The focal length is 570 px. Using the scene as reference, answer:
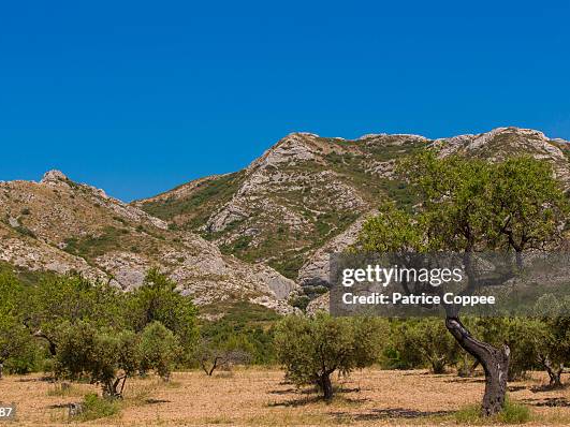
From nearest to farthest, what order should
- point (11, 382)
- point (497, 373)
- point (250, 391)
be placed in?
1. point (497, 373)
2. point (250, 391)
3. point (11, 382)

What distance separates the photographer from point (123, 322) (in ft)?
195

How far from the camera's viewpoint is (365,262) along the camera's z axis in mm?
25646

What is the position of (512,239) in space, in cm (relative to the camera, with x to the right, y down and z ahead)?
(971, 112, 2471)

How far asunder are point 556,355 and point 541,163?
41.1ft

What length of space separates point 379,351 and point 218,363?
121 feet

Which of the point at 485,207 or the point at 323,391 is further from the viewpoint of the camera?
the point at 323,391

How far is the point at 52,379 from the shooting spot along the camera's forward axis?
182ft

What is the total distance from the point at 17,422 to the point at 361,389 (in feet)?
79.6

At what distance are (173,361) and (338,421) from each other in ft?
65.3

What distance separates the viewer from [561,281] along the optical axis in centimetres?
5088

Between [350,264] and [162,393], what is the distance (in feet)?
72.4

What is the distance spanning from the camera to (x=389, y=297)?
91.1 feet

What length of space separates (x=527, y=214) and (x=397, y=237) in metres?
5.46

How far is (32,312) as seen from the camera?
6133 cm

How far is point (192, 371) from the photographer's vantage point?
7198 centimetres

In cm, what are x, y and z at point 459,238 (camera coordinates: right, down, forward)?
(762, 110, 2519)

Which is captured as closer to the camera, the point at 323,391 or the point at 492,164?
the point at 492,164

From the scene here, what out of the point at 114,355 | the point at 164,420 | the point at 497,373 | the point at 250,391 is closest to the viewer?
the point at 497,373

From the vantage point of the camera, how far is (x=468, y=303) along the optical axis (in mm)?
25164

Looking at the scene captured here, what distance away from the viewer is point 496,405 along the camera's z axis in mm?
22623

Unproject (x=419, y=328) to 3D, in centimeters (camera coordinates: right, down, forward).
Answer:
(1414, 1217, 6082)

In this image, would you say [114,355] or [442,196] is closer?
[442,196]
